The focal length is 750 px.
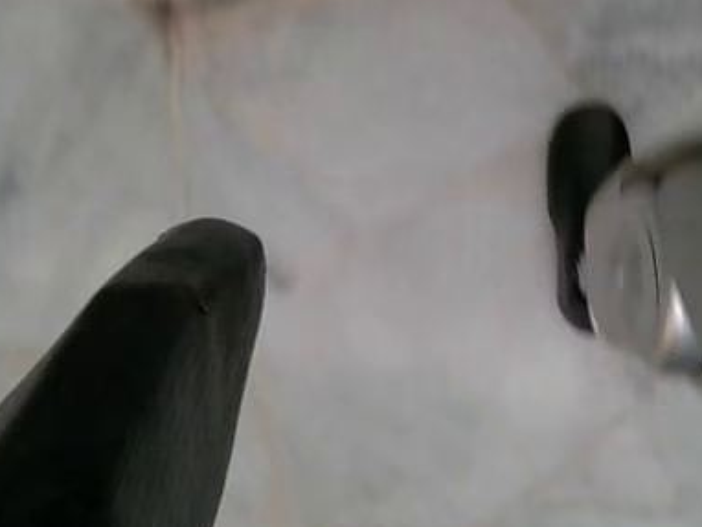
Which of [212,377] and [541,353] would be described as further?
[541,353]

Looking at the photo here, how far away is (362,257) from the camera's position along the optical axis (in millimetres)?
658

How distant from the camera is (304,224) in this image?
2.166 feet

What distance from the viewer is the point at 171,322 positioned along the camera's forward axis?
0.074 m

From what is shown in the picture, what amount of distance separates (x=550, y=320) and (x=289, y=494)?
0.294m

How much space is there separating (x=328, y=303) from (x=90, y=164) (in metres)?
0.240

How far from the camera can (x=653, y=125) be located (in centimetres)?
58.9

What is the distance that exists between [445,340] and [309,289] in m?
0.128

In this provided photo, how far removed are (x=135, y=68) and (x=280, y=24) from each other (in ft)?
0.432

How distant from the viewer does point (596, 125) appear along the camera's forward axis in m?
0.586

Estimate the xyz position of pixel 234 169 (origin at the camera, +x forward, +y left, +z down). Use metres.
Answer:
(0.659, 0.099, -0.082)

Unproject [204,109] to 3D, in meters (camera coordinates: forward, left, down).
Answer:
(0.650, 0.123, -0.132)

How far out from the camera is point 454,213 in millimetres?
635

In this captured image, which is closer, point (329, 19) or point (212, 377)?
point (212, 377)

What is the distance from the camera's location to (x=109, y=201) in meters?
0.686

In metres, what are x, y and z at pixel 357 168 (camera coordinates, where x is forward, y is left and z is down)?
(0.640, -0.007, -0.082)

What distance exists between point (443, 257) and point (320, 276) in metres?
0.110

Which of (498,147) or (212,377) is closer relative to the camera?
(212,377)

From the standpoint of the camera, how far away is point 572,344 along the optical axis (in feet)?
2.118

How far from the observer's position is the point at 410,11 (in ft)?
1.967

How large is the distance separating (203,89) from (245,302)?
1.916 feet
